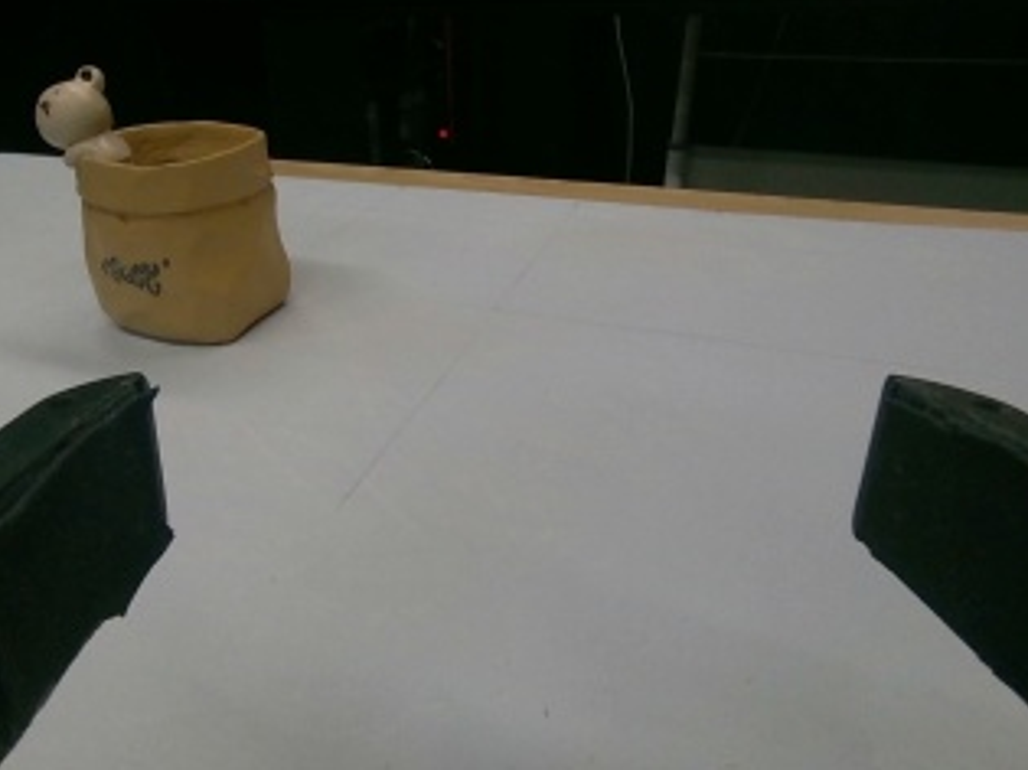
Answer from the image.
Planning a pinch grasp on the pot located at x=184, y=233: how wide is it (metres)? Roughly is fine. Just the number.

0.08

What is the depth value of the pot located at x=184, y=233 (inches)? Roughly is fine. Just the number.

11

